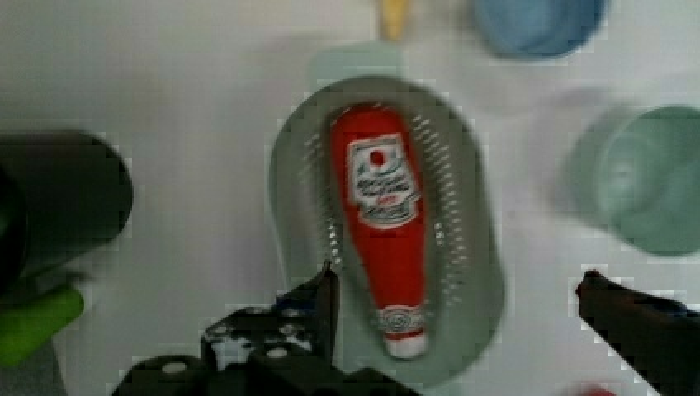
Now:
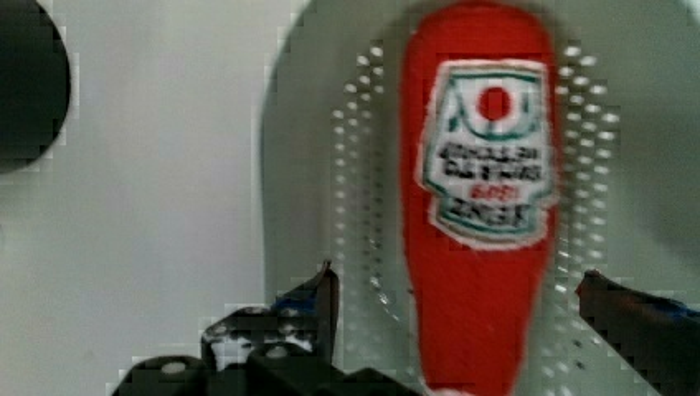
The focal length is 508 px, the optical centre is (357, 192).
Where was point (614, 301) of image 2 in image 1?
on the gripper
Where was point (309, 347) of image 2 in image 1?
on the gripper
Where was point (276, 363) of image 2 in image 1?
on the gripper
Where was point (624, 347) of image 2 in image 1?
on the gripper
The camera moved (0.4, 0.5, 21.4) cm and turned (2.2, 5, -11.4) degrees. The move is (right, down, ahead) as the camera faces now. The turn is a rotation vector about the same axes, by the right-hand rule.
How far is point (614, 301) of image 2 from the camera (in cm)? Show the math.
Match in image 1: it moves with the camera, so can't triangulate
Depth ≈ 15.0 cm
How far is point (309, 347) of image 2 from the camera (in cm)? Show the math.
Match in image 1: it moves with the camera, so can't triangulate
Depth ≈ 10.8 cm
